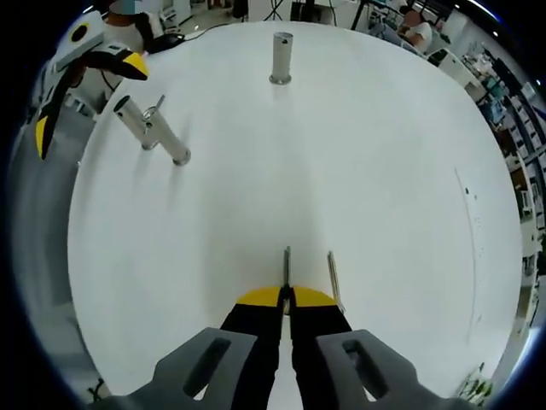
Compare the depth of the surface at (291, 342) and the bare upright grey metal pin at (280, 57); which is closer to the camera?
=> Looking at the surface at (291, 342) and the bare upright grey metal pin at (280, 57), the camera sits closer to the surface at (291, 342).
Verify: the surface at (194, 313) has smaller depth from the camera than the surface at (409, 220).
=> Yes
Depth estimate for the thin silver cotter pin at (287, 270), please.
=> The estimated depth of the thin silver cotter pin at (287, 270) from the camera is 12.5 cm.
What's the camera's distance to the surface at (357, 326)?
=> The distance from the camera to the surface at (357, 326) comes out to 11.5 cm.
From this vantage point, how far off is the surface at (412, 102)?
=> The photo places the surface at (412, 102) at a depth of 19.6 cm.
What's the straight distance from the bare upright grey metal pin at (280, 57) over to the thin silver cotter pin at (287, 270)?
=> Going straight from the bare upright grey metal pin at (280, 57) to the thin silver cotter pin at (287, 270) covers 20.6 cm.
